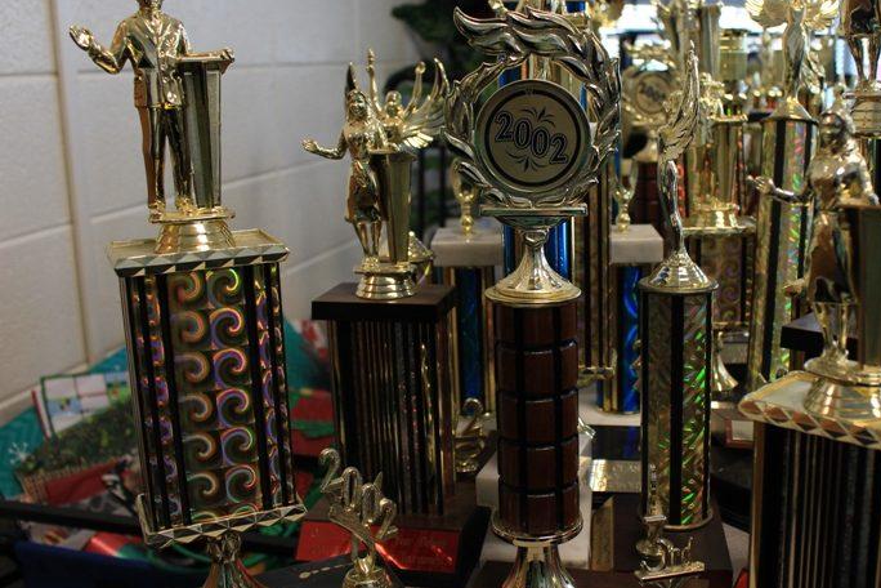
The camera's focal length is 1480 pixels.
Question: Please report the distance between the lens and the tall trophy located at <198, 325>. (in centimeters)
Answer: 77.9 centimeters.

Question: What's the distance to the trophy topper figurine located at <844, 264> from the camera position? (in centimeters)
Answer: 71.6 centimeters.

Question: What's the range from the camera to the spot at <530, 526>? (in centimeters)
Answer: 82.7 centimeters.

